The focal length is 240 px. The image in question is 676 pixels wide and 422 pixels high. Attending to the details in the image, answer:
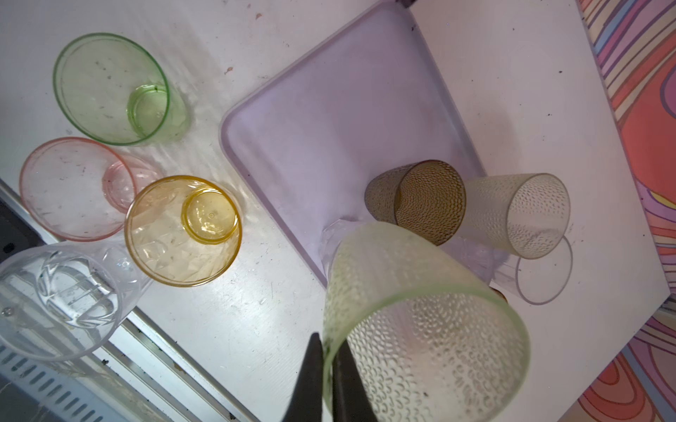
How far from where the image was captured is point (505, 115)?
34.4 centimetres

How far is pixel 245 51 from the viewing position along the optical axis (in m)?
0.256

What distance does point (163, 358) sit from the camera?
0.280 m

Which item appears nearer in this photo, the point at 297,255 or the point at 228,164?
the point at 228,164

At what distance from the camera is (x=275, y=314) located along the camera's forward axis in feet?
0.991

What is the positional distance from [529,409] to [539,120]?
1.578ft

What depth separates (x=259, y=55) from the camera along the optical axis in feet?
0.853

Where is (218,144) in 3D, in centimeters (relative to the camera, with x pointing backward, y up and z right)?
(-26.2, 6.9, -12.0)

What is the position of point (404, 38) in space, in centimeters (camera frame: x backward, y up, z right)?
(-29.2, 19.9, 9.6)

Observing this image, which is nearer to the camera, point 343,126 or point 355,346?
point 355,346

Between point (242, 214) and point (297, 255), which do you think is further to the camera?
point (297, 255)

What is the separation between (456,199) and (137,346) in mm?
377

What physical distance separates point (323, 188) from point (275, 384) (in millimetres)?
250

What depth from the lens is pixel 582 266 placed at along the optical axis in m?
0.424

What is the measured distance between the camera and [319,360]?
7.2cm

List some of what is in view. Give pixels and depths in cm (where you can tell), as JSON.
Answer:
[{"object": "pale green dimpled glass", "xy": [420, 310]}, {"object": "lavender tray", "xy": [329, 120], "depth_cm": 28.4}, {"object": "olive-brown glass", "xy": [420, 200]}]

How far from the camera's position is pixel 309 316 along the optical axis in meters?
0.313

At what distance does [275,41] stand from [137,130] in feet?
0.553
